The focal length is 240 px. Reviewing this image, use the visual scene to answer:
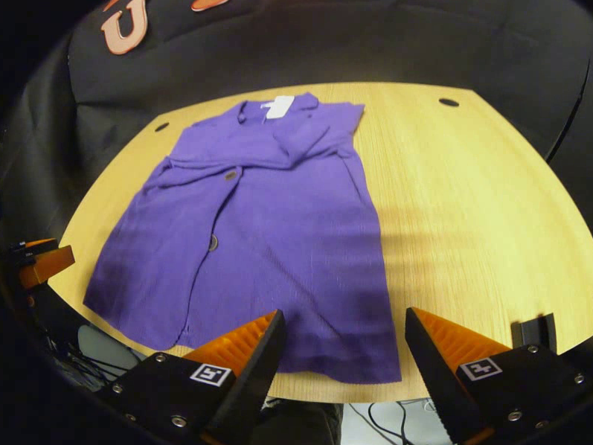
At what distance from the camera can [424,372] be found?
87 mm

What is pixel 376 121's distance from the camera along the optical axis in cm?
41.3

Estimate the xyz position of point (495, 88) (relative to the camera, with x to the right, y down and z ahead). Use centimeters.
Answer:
(56.4, -45.9, 40.9)

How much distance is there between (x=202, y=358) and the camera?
0.091 m

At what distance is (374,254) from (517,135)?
49.3cm

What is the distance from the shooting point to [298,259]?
9.58 inches

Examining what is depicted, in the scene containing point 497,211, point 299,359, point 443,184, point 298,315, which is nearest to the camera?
point 299,359

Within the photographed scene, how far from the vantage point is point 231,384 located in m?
0.071

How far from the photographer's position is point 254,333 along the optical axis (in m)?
0.123

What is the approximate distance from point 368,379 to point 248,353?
5.00 inches

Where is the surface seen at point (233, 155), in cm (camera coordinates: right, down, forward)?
(-10.6, -12.2, 36.7)

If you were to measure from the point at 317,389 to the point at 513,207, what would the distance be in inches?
13.68

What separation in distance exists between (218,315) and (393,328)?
16.7 cm

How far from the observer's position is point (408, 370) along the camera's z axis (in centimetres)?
15.3

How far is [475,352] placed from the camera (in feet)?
0.228

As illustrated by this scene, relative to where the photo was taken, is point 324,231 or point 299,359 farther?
point 324,231

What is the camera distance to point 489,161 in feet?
0.969

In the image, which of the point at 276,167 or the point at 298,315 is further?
the point at 276,167

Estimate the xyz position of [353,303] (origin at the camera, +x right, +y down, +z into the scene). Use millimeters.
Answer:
(49, 86, 204)

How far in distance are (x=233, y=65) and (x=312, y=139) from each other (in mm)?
437

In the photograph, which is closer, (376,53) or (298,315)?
(298,315)

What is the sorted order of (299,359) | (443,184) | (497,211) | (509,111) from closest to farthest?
(299,359), (497,211), (443,184), (509,111)

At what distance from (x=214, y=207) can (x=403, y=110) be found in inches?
17.56
